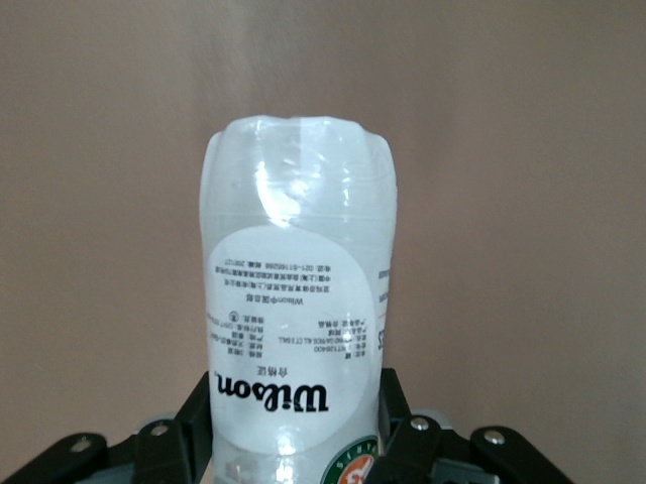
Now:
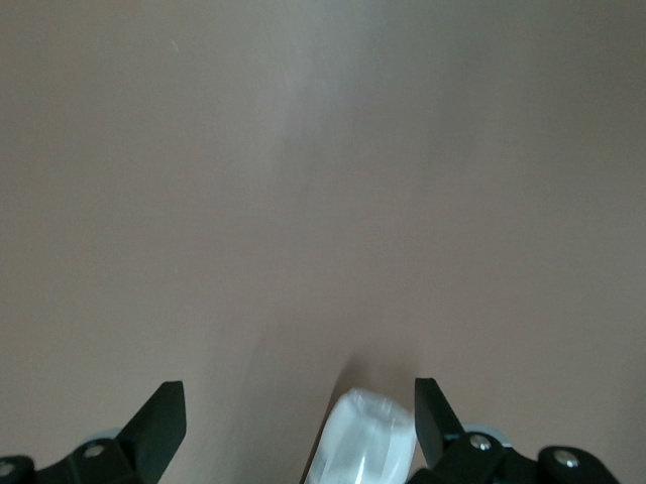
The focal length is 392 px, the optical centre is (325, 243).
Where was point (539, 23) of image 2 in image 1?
out of view
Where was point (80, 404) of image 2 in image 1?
out of view
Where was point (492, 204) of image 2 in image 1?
[422, 103]
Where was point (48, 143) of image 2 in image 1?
out of view
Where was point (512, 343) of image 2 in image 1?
[523, 284]
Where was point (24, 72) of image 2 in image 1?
out of view
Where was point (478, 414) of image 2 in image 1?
[509, 390]
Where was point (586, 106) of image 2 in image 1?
out of view
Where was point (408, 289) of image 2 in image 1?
hidden
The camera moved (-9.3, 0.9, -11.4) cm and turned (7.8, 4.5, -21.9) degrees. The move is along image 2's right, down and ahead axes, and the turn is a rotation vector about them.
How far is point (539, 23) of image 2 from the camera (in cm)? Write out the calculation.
Same point in image 1: out of view, so can't triangulate
Depth ≈ 35.2 cm
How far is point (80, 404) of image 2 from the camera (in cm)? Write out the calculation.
Same point in image 1: out of view, so can't triangulate
Depth ≈ 33.4 cm
